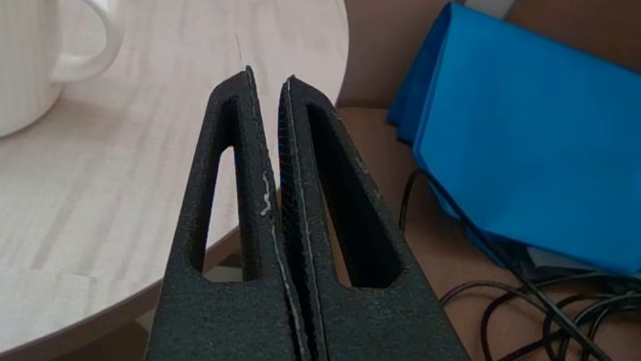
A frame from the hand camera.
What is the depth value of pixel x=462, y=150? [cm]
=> 64.8
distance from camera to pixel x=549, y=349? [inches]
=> 24.0
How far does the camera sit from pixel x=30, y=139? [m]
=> 0.290
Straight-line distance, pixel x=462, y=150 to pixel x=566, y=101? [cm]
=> 12.5
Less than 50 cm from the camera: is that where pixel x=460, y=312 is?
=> No.
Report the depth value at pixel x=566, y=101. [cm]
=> 67.3
